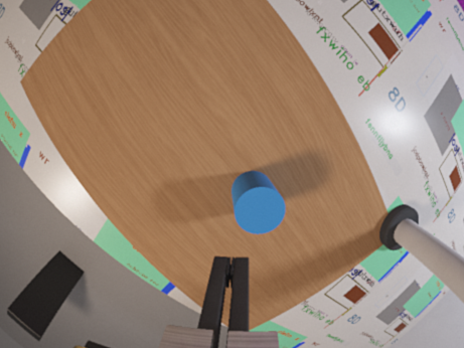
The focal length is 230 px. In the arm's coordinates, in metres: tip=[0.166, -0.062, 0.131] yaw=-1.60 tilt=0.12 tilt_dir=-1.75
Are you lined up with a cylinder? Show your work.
Cylinder: at (257, 203)
Going straight down, the gripper lands at: (225, 182)
Gap right in the picture ≈ 0.032 m
Gap up in the picture ≈ -0.002 m
Picture right, in the arm's axes = (cos(yaw), sin(yaw)) = (cos(-1.60), sin(-1.60)) = (-0.029, -1.000)
Picture up, in the arm's axes = (-sin(yaw), cos(yaw)) = (1.000, -0.029)
Move = gap right × picture right + gap up × picture up = 0.032 × (-0.029, -1.000) + (-0.002) × (1.000, -0.029) = (-0.003, -0.032) m
Target = tip + move = (0.166, -0.062) + (-0.003, -0.032) = (0.163, -0.094) m
Distance to move = √((-0.003)² + (-0.032)²) = 0.032 m
Lined up (within 0.02 m)? 0.032 ≥ 0.02, so no
